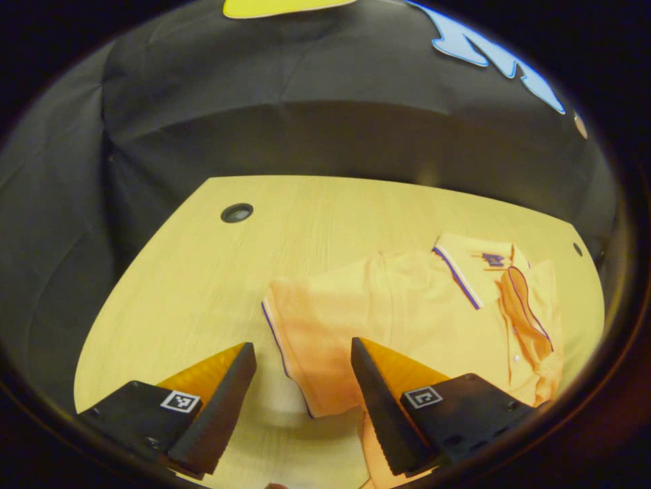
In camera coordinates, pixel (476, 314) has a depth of 18.8 centimeters.
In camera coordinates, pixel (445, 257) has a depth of 25.9 centimeters.
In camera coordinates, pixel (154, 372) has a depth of 12.5 centimeters.
